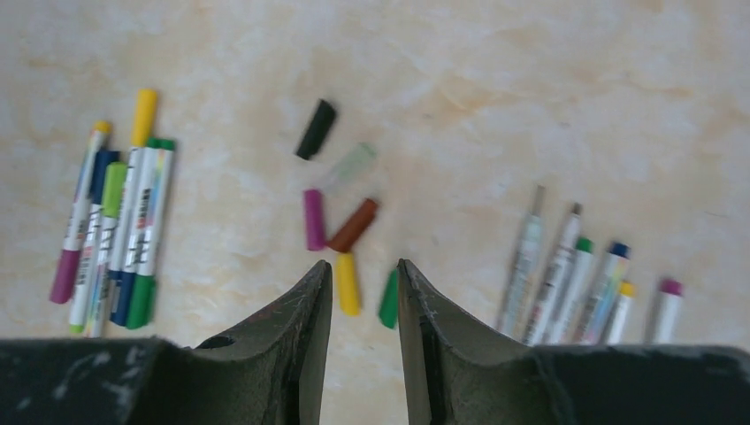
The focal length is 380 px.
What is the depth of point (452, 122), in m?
0.252
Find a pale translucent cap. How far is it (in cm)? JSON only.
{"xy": [349, 166], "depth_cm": 26.0}
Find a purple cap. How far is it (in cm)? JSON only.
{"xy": [313, 219], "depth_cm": 25.6}
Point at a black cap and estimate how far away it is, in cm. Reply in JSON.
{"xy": [316, 128], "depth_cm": 25.5}
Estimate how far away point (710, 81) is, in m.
0.230
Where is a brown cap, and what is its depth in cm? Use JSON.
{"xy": [357, 223], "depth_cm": 25.3}
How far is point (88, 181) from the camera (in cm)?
28.2
